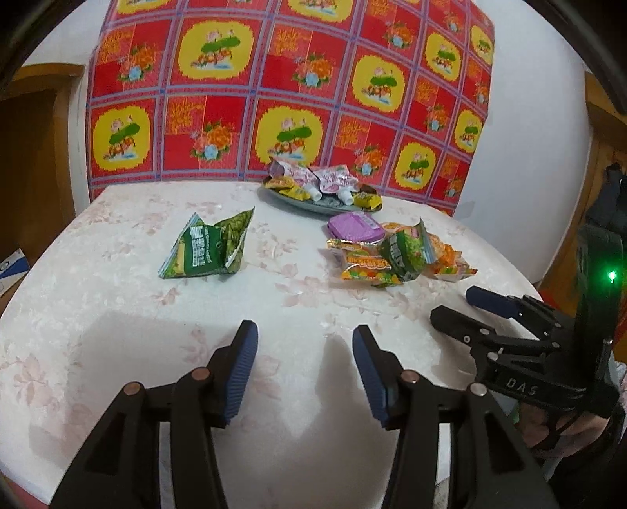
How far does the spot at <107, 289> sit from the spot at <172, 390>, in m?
Going straight from the spot at <172, 390> to the spot at <107, 289> covers 0.11 meters.
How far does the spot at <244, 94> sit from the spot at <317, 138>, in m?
Going straight from the spot at <317, 138> to the spot at <244, 94> covers 0.15 meters.
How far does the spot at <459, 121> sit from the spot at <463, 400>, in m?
Going straight from the spot at <463, 400> to the spot at <459, 121> covers 0.62 meters.
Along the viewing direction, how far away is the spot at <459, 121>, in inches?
The distance from the camera to the spot at <459, 121> is 16 inches.
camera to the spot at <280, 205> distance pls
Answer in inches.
Looking through the camera, the spot at <280, 205> is about 12 inches away.
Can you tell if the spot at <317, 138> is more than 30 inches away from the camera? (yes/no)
No.
